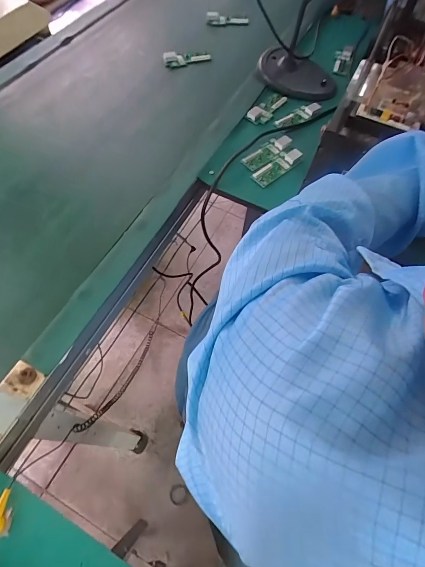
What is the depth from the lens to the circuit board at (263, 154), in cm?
56.5
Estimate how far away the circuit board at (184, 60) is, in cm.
69.3
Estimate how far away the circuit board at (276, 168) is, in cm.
55.0
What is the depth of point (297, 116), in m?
0.608
